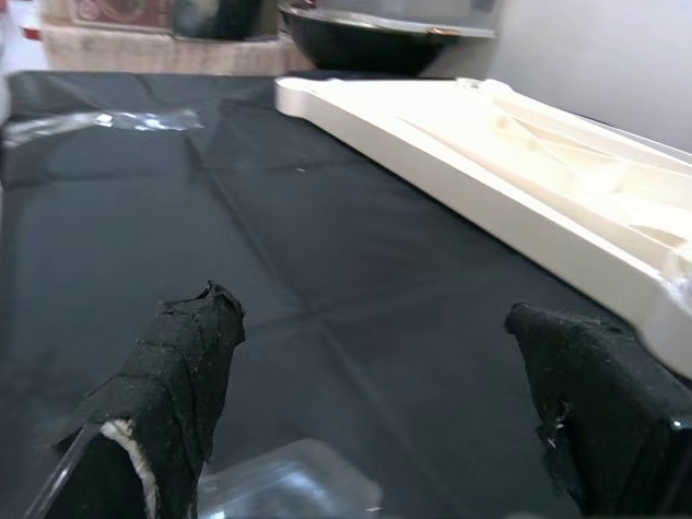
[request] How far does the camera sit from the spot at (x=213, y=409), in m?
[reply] 0.084 m
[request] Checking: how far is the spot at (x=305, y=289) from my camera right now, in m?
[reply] 0.267 m
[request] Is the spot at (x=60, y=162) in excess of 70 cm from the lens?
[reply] Nope
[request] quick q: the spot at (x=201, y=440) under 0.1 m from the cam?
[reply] Yep
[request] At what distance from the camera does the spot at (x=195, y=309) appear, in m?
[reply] 0.085 m
